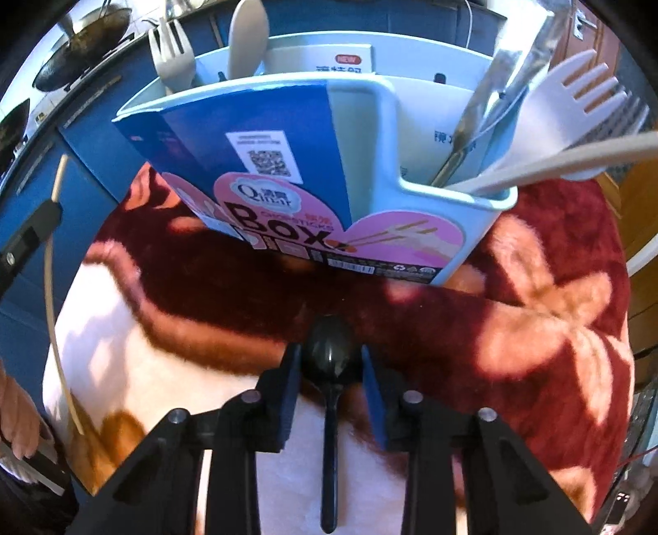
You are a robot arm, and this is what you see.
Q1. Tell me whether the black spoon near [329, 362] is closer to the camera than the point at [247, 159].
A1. Nope

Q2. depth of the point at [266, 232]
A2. 128 millimetres

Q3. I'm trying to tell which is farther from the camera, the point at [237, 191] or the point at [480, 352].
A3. The point at [480, 352]

